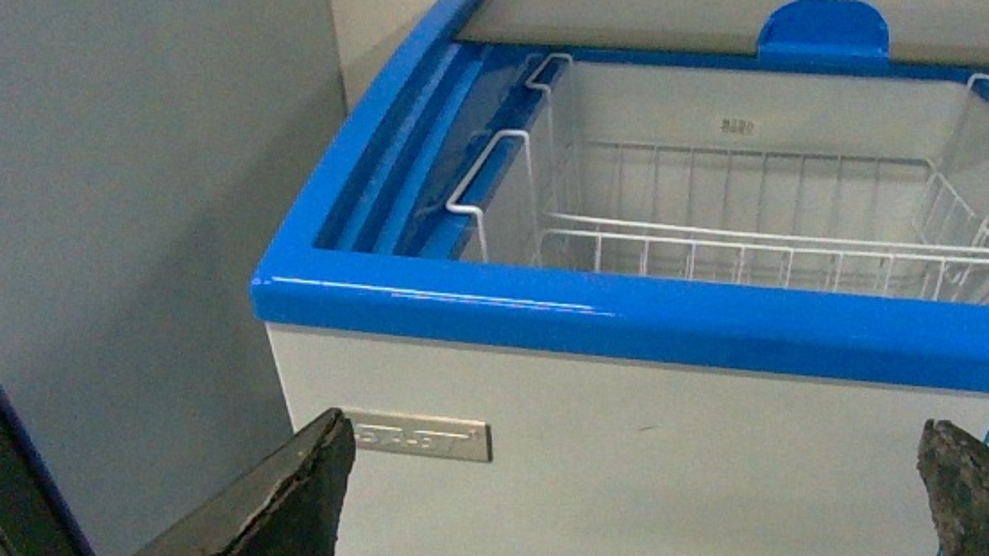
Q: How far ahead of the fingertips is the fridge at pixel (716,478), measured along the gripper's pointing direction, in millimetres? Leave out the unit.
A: 151
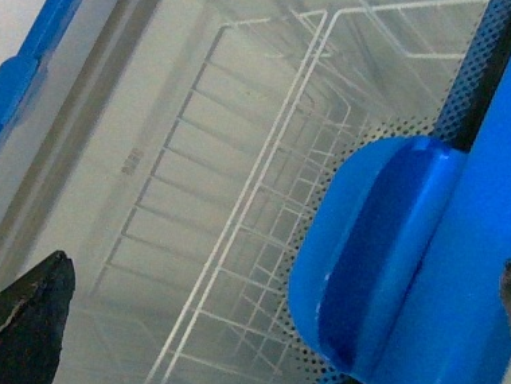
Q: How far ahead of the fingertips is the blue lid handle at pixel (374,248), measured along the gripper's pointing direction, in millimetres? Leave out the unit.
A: 51
